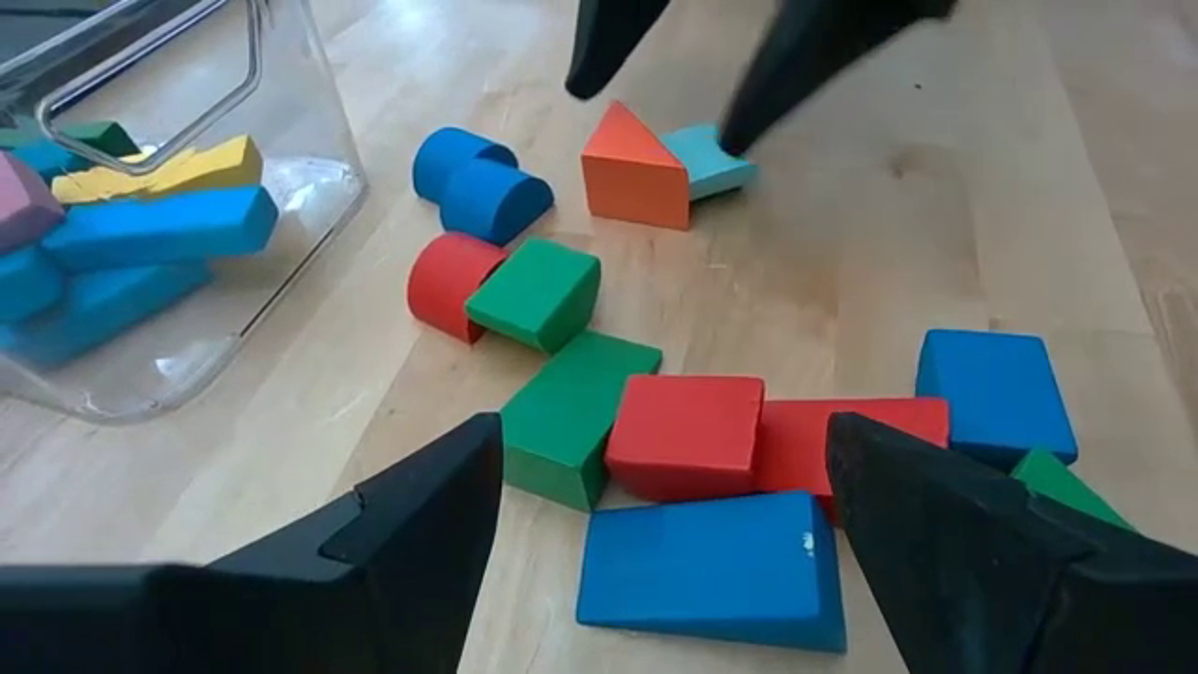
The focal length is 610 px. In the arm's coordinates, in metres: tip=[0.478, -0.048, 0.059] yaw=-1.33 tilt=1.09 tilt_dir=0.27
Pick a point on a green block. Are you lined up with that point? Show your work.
Green block: pixel (558, 414)
Spot straight below the gripper: (658, 557)
Gap right in the picture ~ -0.025 m
Gap up in the picture ~ 0.038 m
Picture right, in the arm's axes = (cos(yaw), sin(yaw)) = (cos(-1.33), sin(-1.33)) = (0.238, -0.971)
Picture up, in the arm's axes = (-sin(yaw), cos(yaw)) = (0.971, 0.238)
Move = gap right * picture right + gap up * picture up = -0.025 * (0.238, -0.971) + 0.038 * (0.971, 0.238) = (0.031, 0.033) m
New position = tip + move = (0.478, -0.048) + (0.031, 0.033) = (0.509, -0.015) m
Length of the move = sqrt(0.031**2 + 0.033**2) = 0.045 m
Lined up (within 0.02 m)? 0.045 >= 0.02, so no
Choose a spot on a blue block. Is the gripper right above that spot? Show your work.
Blue block: pixel (714, 570)
Spot straight below the gripper: (658, 557)
Gap right in the picture ~ 0.012 m
Gap up in the picture ~ -0.004 m
Picture right, in the arm's axes = (cos(yaw), sin(yaw)) = (cos(-1.33), sin(-1.33)) = (0.238, -0.971)
Picture up, in the arm's axes = (-sin(yaw), cos(yaw)) = (0.971, 0.238)
Move = gap right * picture right + gap up * picture up = 0.012 * (0.238, -0.971) + (-0.004) * (0.971, 0.238) = (-0.001, -0.013) m
New position = tip + move = (0.478, -0.048) + (-0.001, -0.013) = (0.477, -0.061) m
Length of the move = sqrt((-0.001)**2 + (-0.013)**2) = 0.013 m
Lined up (within 0.02 m)? 0.013 < 0.02, so yes
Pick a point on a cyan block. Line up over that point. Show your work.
Cyan block: pixel (193, 225)
Spot straight below the gripper: (658, 557)
Gap right in the picture ~ -0.159 m
Gap up in the picture ~ 0.117 m
Picture right, in the arm's axes = (cos(yaw), sin(yaw)) = (cos(-1.33), sin(-1.33)) = (0.238, -0.971)
Picture up, in the arm's axes = (-sin(yaw), cos(yaw)) = (0.971, 0.238)
Move = gap right * picture right + gap up * picture up = -0.159 * (0.238, -0.971) + 0.117 * (0.971, 0.238) = (0.076, 0.182) m
New position = tip + move = (0.478, -0.048) + (0.076, 0.182) = (0.554, 0.134) m
Length of the move = sqrt(0.076**2 + 0.182**2) = 0.197 m
Lined up to begin with (within 0.02 m)? 0.197 >= 0.02, so no
